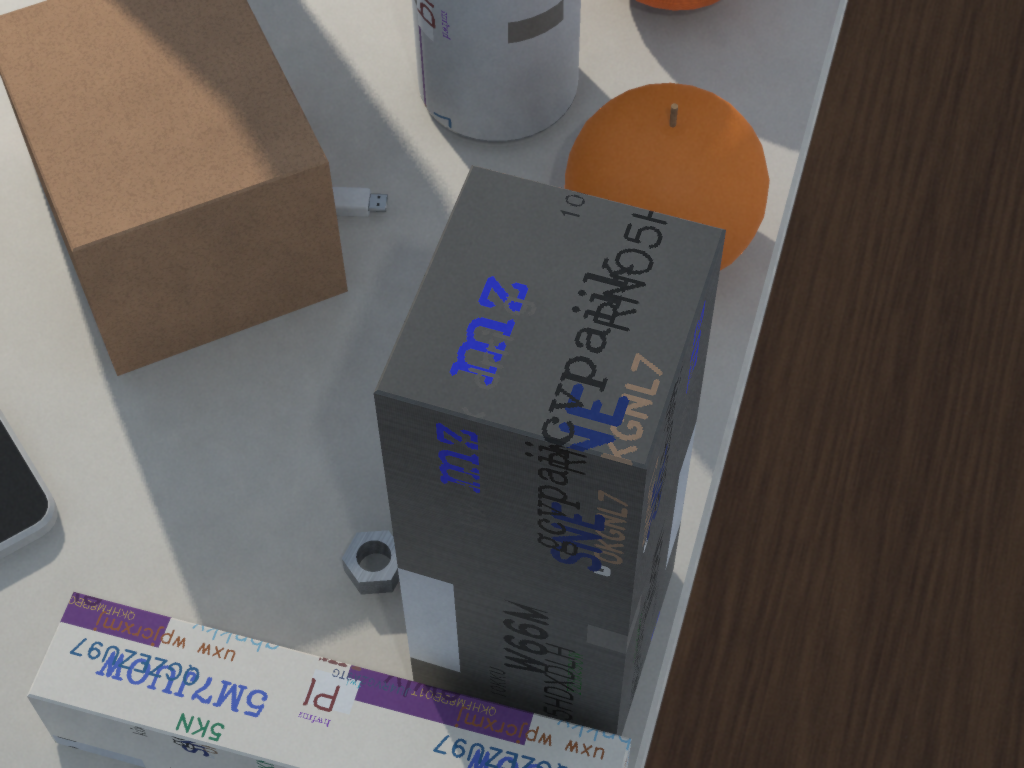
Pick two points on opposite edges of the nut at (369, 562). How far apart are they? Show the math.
True span ≈ 2.1 cm
Opposite edges: (367, 532), (372, 593)
Apparent span = √((372 − 367)² + (593 − 532)²) = 61 px
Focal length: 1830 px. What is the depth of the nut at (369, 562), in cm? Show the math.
Depth = focal length × true span / apparent span = 1830 × 2.1 / 61 = 63.0 cm
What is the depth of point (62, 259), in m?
0.714
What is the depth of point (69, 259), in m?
0.714
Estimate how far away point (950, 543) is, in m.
1.568
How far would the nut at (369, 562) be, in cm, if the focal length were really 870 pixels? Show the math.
Depth = focal length × true span / apparent span = 870 × 2.1 / 61 = 30.0 cm
